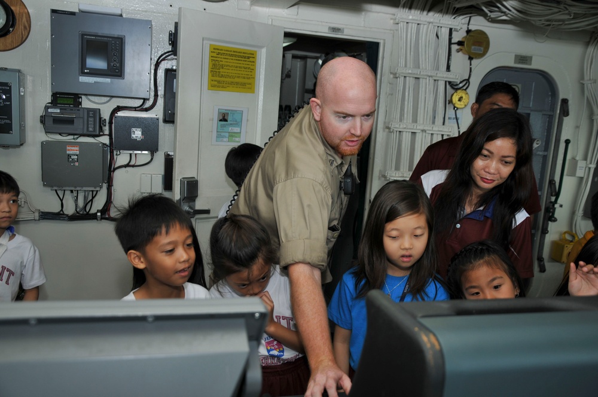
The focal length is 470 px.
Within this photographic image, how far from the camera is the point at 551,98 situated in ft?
14.3

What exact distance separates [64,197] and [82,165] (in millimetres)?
300

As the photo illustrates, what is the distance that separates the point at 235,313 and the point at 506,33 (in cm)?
424

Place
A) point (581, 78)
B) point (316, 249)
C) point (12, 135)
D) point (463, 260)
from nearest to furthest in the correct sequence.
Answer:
point (316, 249) < point (463, 260) < point (12, 135) < point (581, 78)

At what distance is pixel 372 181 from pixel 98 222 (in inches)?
87.9

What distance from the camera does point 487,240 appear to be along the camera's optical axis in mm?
1790

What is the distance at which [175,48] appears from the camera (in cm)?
353

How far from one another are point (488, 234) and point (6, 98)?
316 cm

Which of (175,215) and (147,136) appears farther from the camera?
(147,136)

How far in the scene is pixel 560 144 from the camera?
4.35 metres

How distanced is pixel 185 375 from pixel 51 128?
11.0 ft

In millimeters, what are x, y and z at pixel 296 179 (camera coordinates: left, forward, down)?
(9, 1553, -62)

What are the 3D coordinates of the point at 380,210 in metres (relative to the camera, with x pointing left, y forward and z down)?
(-0.28, 1.65, 0.04)

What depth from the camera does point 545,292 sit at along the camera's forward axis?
450 cm

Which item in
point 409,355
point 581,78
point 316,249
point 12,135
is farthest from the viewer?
point 581,78

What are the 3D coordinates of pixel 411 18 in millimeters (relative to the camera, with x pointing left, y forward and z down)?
(-896, 3762, -1441)

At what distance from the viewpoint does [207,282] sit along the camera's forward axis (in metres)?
3.65

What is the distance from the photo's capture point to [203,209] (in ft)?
11.0

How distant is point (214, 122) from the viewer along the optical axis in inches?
131

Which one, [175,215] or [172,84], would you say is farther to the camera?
[172,84]

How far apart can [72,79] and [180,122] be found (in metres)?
0.94

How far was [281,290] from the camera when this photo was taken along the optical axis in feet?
6.07

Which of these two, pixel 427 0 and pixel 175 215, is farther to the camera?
pixel 427 0
